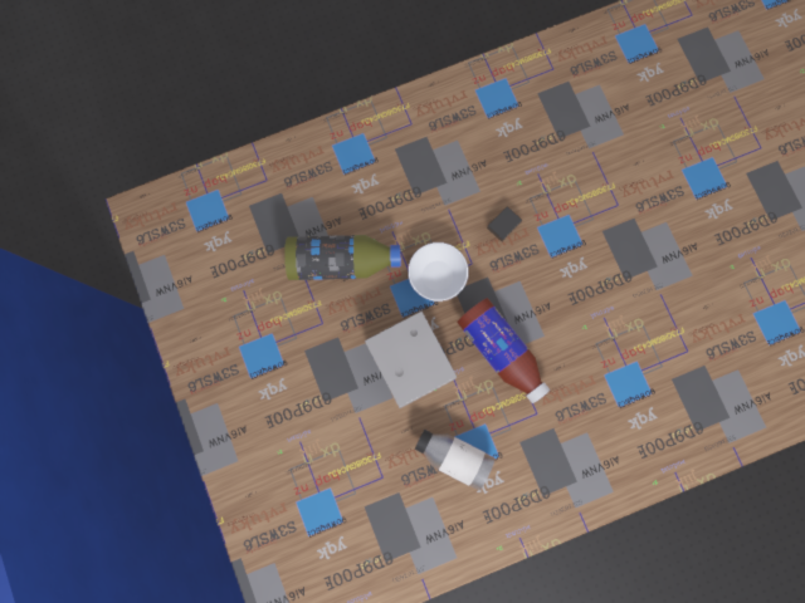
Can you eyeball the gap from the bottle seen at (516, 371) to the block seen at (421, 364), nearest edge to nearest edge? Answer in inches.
1.5 inches
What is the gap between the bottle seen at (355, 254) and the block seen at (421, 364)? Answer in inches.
2.8 inches
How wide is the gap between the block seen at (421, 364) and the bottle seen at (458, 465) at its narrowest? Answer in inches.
1.6 inches
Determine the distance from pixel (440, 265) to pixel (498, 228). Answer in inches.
3.8 inches
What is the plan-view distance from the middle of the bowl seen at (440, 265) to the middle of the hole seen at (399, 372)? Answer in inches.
5.9 inches
